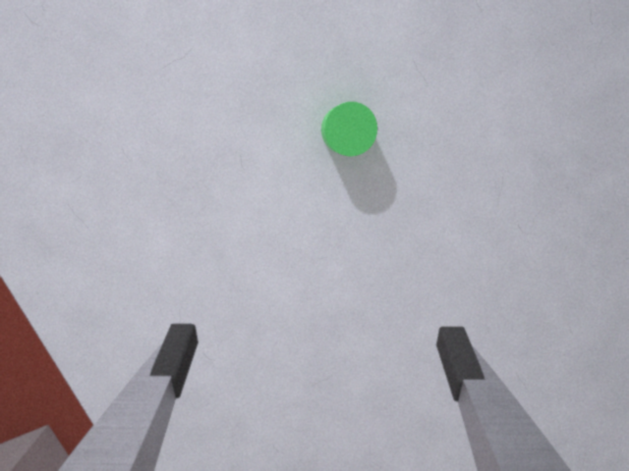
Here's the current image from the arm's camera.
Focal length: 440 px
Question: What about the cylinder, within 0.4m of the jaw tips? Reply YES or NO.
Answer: YES

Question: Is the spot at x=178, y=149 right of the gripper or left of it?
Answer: Left

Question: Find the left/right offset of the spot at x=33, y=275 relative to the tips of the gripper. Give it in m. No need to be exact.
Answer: 0.29m left

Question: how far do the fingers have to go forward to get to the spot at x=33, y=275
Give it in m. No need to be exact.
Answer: 0.26m

